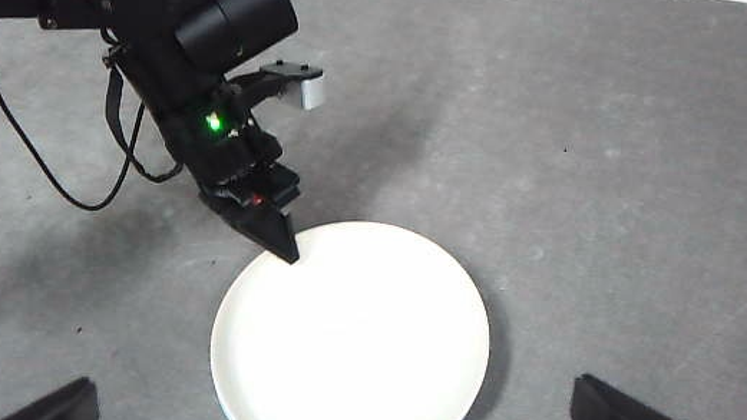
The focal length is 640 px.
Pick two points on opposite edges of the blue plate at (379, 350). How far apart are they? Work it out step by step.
Actual size: about 20.7 cm
Opposite edges: (210, 350), (489, 350)
Size in pixels = 489 - 210 = 279 px
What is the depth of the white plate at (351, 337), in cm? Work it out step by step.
Actual size: about 20.7 cm
Opposite edges: (210, 350), (489, 350)
Size in pixels = 489 - 210 = 279 px
Depth = focal length * actual size / size in pixels = 640 * 20.7 / 279 = 47.5 cm
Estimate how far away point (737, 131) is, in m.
0.60
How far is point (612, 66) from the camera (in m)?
0.68
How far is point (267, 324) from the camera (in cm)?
51.0
